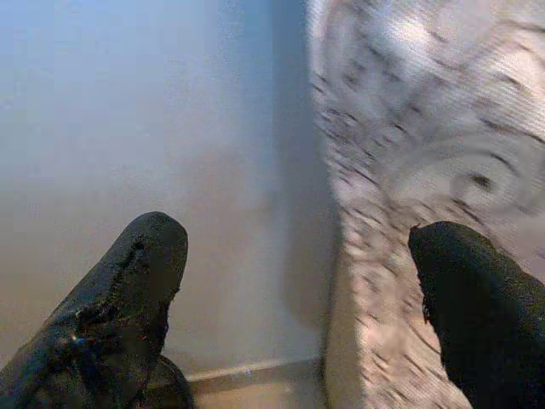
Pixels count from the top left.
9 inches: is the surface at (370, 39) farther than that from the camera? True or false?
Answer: false
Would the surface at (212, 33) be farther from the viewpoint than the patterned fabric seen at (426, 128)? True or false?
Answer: true
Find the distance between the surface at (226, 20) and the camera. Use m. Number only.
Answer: 0.274
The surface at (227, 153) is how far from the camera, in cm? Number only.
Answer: 36.5
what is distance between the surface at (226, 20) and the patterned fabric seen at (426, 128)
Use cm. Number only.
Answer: 19.5
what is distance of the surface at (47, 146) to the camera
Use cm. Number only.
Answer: 33.4
